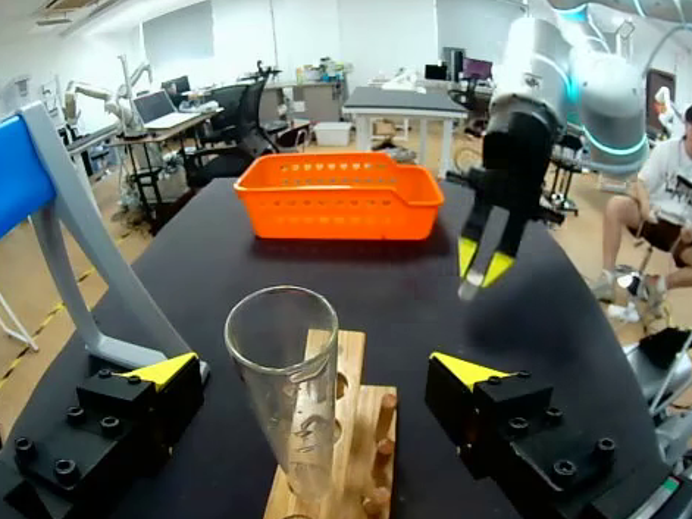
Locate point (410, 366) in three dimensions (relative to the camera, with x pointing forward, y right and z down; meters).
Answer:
(0.281, 0.063, 0.102)

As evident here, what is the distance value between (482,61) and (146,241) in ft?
16.907

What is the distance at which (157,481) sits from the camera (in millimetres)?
171

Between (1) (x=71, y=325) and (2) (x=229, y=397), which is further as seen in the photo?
(1) (x=71, y=325)

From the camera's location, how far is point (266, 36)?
407.2 centimetres

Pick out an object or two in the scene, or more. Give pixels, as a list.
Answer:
- wooden rack (372,462)

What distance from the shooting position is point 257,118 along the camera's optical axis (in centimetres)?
169.3

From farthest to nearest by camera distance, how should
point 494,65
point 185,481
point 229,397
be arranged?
point 494,65
point 229,397
point 185,481

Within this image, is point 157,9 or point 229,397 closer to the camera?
point 229,397

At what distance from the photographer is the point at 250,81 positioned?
3726 mm

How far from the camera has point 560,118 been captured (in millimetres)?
255

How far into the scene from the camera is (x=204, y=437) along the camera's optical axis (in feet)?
0.702

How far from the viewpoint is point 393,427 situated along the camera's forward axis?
216 millimetres

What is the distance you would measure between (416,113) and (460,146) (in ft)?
7.493

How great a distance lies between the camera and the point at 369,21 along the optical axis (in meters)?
3.824

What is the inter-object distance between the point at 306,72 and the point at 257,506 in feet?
13.640

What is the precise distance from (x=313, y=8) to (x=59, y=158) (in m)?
5.205

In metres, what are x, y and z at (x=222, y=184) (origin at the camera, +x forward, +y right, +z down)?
(0.645, -0.274, -0.167)
